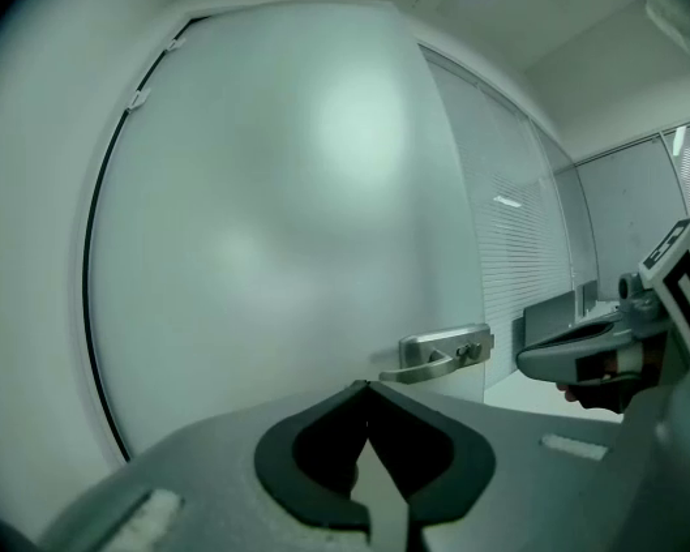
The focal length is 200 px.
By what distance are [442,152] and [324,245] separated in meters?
0.507

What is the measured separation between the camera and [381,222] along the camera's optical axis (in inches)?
18.06

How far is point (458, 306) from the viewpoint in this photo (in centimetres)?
49.5

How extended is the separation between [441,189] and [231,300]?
60.5cm

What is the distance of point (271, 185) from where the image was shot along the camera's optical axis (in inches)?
15.52

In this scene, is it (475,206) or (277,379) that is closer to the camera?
(277,379)

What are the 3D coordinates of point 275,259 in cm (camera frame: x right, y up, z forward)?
(-13.8, 3.5, 38.4)

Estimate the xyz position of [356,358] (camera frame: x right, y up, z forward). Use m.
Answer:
(0.024, -0.181, 0.409)

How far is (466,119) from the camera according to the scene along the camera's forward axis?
0.612 metres

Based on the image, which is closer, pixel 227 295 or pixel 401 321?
pixel 227 295

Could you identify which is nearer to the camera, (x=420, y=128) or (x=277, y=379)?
(x=277, y=379)

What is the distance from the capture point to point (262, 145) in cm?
39.5

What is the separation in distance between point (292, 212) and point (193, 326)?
303mm

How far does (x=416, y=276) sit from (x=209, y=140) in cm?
59.2

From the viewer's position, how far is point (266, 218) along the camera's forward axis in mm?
386

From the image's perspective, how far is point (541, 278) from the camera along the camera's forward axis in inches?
26.47

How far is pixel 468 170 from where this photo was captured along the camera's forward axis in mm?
570
